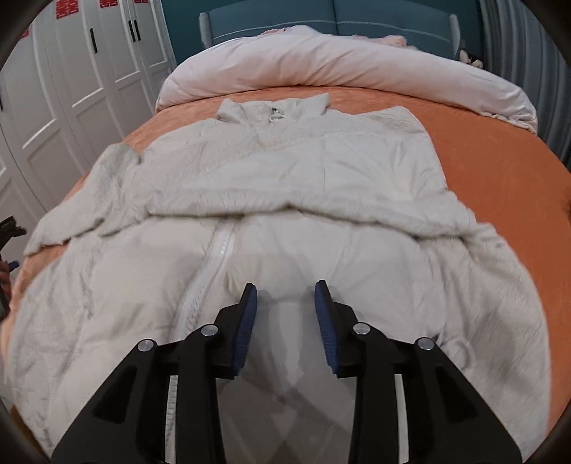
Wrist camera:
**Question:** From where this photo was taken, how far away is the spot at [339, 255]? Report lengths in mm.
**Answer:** 132mm, roughly.

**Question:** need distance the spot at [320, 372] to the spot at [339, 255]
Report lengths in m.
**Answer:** About 0.070m apart.

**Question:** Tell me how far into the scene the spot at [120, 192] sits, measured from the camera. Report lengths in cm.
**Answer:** Around 25.8cm.

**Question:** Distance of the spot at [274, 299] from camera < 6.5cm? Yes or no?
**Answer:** No

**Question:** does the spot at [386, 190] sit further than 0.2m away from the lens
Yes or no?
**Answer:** No

